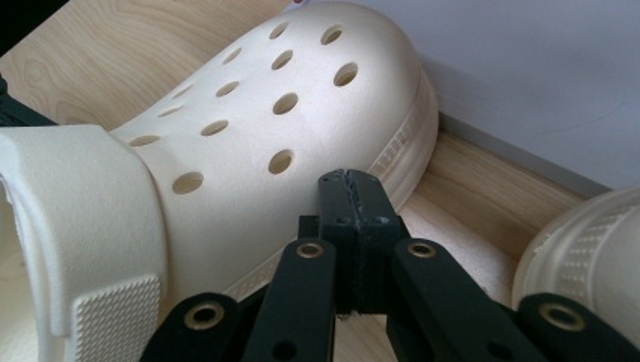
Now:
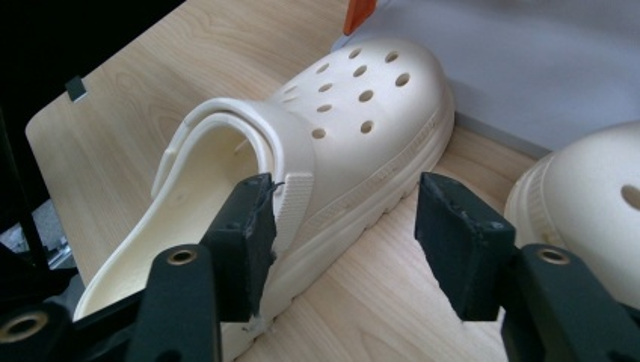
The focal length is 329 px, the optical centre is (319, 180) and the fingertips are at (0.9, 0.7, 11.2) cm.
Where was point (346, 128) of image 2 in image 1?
[243, 167]
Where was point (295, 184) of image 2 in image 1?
[103, 311]
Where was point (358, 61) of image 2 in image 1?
[281, 43]
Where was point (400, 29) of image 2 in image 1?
out of view
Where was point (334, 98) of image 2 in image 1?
[235, 109]
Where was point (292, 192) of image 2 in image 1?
[97, 326]
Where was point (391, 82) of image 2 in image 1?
[328, 78]
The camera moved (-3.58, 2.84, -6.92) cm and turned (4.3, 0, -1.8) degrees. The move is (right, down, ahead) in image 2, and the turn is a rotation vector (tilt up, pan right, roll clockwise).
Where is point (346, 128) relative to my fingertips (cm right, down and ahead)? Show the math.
Same point in image 1: (243, 167)
Lens distortion: small
With the camera's turn undone = (243, 167) rotated by (-4.3, 0, 1.8) degrees = (243, 189)
Parallax in x = 243 - 346 = -103 px
Pixels from centre = 243 - 319 = -76 px
Depth = (focal length * move right - pixels from centre * move ahead) / parallax = (329 * (-3.58) - (-76) * (-6.92)) / (-103) = (-1177.82 - 525.92) / (-103) = -1703.74 / (-103) = 16.5 cm
Right of the camera = (x - centre x) * depth / focal length = (346 - 319) * 16.5 / 329 = 1.4 cm
Down from the camera = (y - centre y) * depth / focal length = (128 - 180) * 16.5 / 329 = -2.6 cm
Offset = (right, down, depth) - fingertips = (1.4, -2.6, 16.5) - (0.9, 0.7, 11.2) = (0.5, -3.3, 5.3) cm
Between the fingers? no
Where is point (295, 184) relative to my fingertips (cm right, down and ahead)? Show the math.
Same point in image 1: (103, 311)
Lens distortion: small
With the camera's turn undone = (103, 311) rotated by (-4.3, 0, 1.8) degrees = (91, 333)
Parallax in x = 91 - 295 = -204 px
Pixels from centre = 91 - 319 = -228 px
Depth = (focal length * move right - pixels from centre * move ahead) / parallax = (329 * (-3.58) - (-228) * (-6.92)) / (-204) = (-1177.82 - 1577.76) / (-204) = -2755.58 / (-204) = 13.5 cm
Right of the camera = (x - centre x) * depth / focal length = (295 - 319) * 13.5 / 329 = -1.0 cm
Down from the camera = (y - centre y) * depth / focal length = (184 - 180) * 13.5 / 329 = 0.2 cm
Offset = (right, down, depth) - fingertips = (-1.0, 0.2, 13.5) - (0.9, 0.7, 11.2) = (-1.9, -0.5, 2.3) cm
Between the fingers? no
